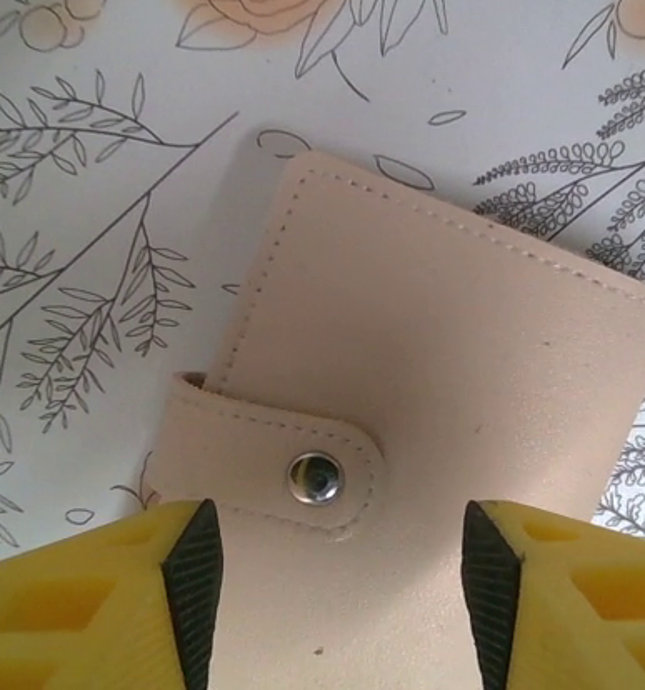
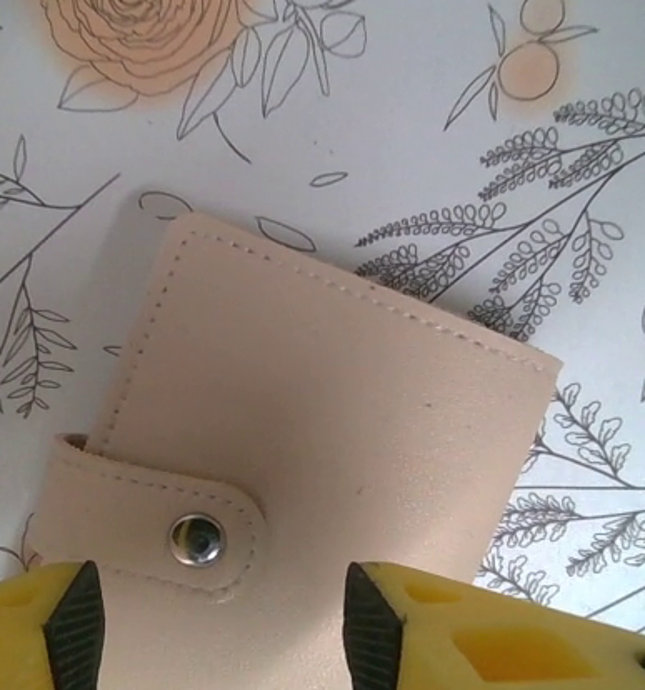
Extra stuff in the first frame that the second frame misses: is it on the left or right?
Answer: left
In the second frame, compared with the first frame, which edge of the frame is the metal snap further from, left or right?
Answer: right
